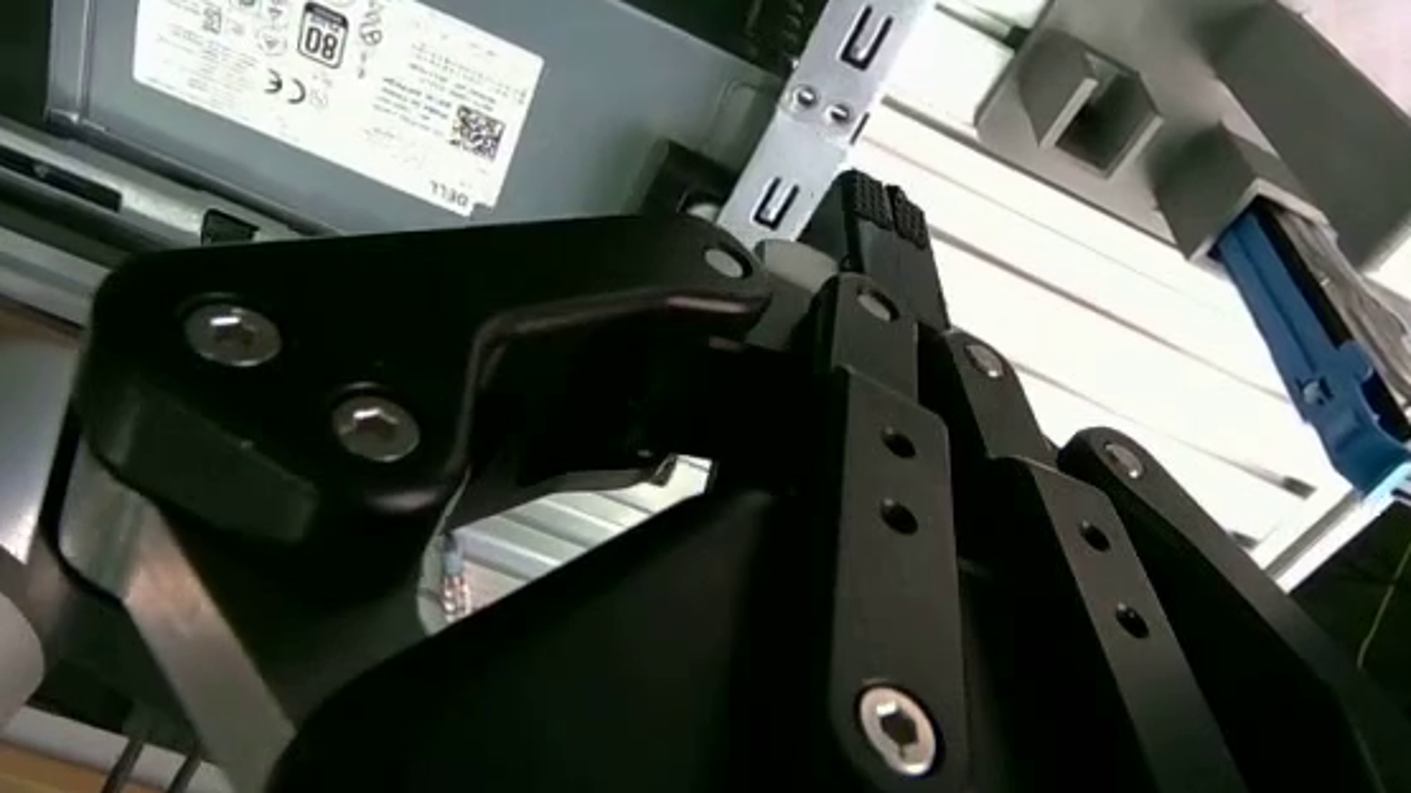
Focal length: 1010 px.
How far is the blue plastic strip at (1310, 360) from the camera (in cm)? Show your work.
True span ≈ 1.8 cm
Endpoints: (1282, 375), (1343, 343)
Apparent span = √((1343 - 1282)² + (375 - 343)²) = 69 px
Distance = focal length · true span / apparent span = 1010 · 1.8 / 69 = 26.3 cm
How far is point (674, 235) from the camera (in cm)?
11.4
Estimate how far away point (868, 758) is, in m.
0.061
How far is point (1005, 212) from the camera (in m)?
0.390
